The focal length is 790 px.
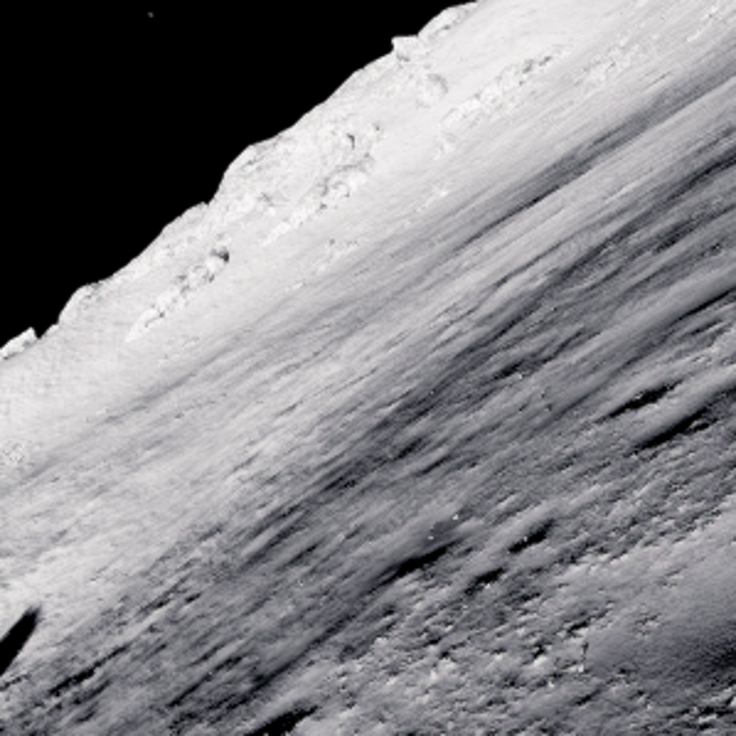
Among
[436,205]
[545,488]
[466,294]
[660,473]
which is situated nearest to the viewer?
[660,473]

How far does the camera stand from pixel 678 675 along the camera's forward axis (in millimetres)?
3837

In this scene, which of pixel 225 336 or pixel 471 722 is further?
pixel 225 336

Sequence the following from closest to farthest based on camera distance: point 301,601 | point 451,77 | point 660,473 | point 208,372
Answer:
point 660,473 → point 301,601 → point 208,372 → point 451,77

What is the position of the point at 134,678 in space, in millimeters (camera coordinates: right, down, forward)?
(-3671, 4843, 11772)

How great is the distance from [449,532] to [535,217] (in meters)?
22.1

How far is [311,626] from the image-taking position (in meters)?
7.74

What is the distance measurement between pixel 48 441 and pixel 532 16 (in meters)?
55.1

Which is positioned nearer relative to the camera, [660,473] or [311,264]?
[660,473]

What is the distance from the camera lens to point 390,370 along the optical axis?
71.7ft

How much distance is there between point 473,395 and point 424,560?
5677 millimetres

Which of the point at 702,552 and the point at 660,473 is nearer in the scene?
the point at 702,552

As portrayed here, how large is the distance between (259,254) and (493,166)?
24.0 m

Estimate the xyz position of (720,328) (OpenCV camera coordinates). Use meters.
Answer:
(3.08, -0.36, 7.95)

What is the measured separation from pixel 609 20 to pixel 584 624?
66.5 metres

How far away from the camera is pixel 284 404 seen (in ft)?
99.7

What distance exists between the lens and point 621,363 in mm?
8897

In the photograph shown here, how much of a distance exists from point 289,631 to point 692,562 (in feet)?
15.3

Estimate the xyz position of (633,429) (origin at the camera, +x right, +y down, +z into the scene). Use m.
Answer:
(2.09, 0.51, 7.02)

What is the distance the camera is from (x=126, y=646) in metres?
15.5

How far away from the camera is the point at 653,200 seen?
17203mm

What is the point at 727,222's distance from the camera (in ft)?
39.6

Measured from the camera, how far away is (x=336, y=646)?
21.8 feet
